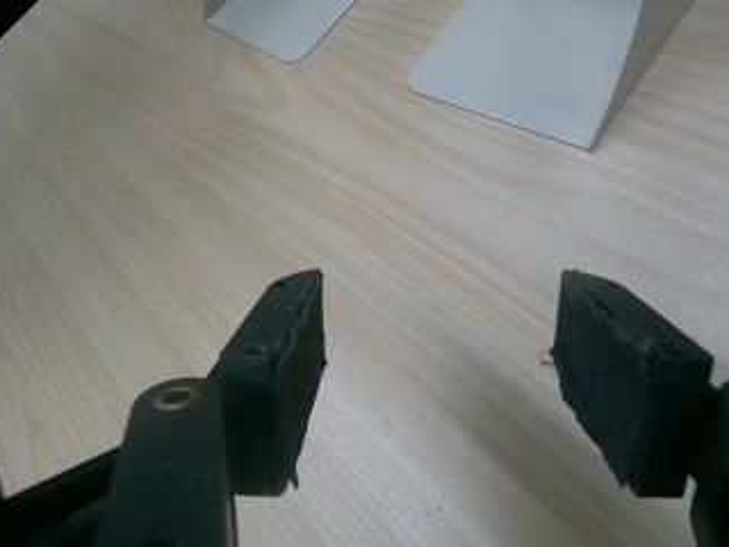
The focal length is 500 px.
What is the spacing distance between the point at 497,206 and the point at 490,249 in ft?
0.053

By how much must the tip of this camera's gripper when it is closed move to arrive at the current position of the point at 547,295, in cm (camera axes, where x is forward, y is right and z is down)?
(3.4, 3.9, 0.0)

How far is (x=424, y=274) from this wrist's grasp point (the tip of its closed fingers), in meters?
0.054

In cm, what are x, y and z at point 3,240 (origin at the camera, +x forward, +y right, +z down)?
(27.7, -19.2, -1.8)

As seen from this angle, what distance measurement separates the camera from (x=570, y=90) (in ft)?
0.551

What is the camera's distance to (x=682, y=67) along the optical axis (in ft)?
0.510

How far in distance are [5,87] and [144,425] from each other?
0.392 meters

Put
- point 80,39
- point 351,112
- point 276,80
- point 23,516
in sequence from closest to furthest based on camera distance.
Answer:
point 23,516 < point 351,112 < point 276,80 < point 80,39

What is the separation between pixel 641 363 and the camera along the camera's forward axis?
0.217 feet

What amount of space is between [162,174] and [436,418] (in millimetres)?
179

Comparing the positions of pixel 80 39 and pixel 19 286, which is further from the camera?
pixel 80 39

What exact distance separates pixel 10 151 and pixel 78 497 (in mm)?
324

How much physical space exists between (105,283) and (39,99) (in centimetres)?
17.7

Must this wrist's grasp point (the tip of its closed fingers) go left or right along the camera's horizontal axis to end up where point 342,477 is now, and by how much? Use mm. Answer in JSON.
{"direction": "left", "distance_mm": 23}

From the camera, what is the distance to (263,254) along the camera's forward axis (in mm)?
197

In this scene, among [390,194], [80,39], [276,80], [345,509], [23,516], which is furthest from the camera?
[80,39]

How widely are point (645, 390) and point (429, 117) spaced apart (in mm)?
147

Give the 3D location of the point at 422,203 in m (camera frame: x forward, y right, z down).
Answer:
(0.176, 0.021, -0.025)

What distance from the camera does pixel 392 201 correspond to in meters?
0.182

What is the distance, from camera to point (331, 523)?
0.477 ft

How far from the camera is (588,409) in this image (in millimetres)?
84

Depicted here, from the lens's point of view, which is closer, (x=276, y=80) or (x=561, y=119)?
(x=561, y=119)

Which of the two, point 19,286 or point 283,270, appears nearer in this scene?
point 283,270

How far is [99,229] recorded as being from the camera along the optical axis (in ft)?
0.810

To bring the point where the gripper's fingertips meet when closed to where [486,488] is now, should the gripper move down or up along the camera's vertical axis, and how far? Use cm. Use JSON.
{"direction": "down", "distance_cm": 5.2}

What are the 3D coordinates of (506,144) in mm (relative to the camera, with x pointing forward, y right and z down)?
(172, 51, -45)

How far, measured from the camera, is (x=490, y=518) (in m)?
0.128
